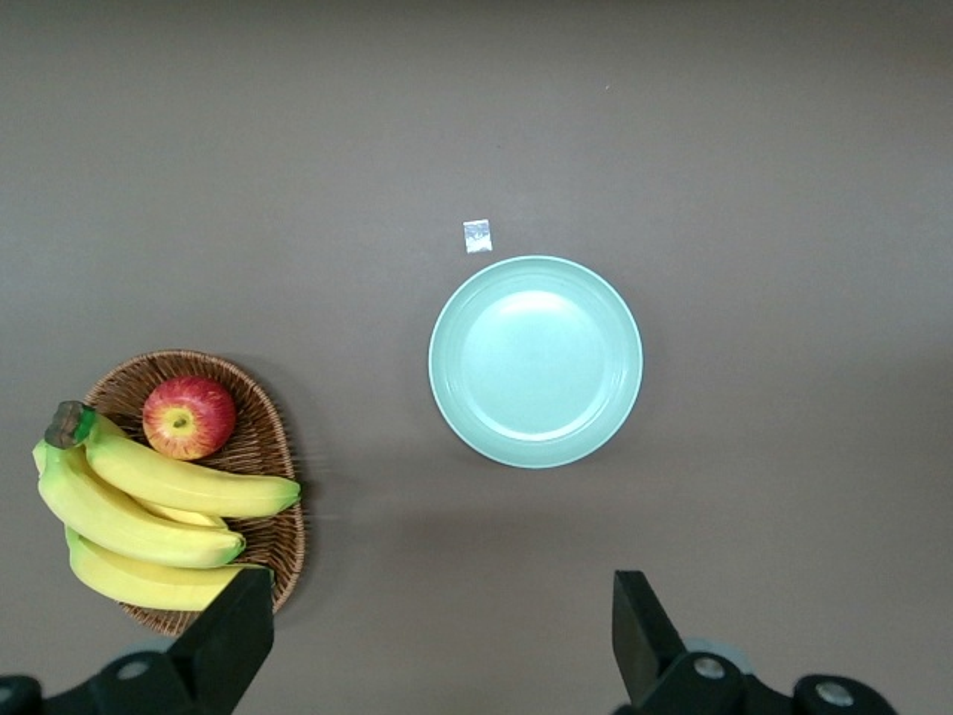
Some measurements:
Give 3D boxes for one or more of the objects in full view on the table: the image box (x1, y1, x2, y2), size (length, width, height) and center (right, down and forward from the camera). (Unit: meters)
- turquoise plate: [429, 256, 643, 468]; [0.191, 0.190, 0.022]; [0.055, 0.004, 0.546] m

